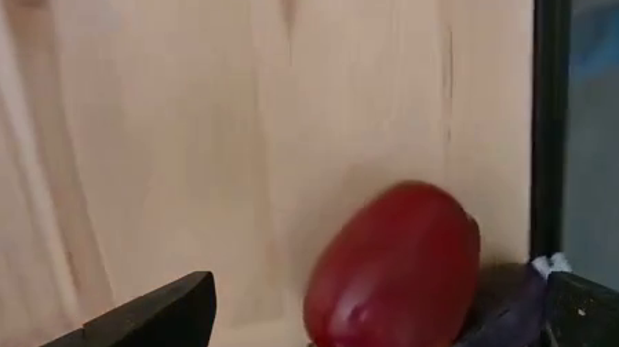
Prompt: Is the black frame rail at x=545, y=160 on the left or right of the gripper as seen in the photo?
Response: right

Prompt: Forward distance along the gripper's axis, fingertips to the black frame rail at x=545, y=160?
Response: 141 mm

